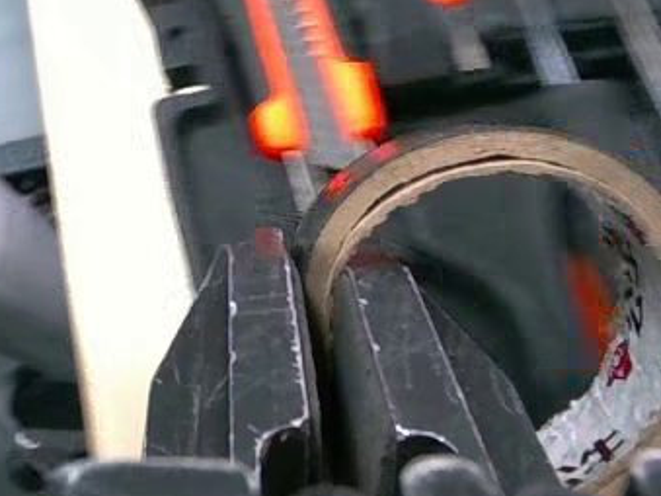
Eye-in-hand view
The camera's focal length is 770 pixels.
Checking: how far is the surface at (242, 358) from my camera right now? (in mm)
Approximately 70 mm.
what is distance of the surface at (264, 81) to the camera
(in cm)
Approximately 18.3 cm.
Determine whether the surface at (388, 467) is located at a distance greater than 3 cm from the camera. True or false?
True.
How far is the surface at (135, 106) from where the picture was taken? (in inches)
Approximately 7.9 in.
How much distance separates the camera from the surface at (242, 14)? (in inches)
Approximately 7.5 in.
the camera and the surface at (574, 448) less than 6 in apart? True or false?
True.
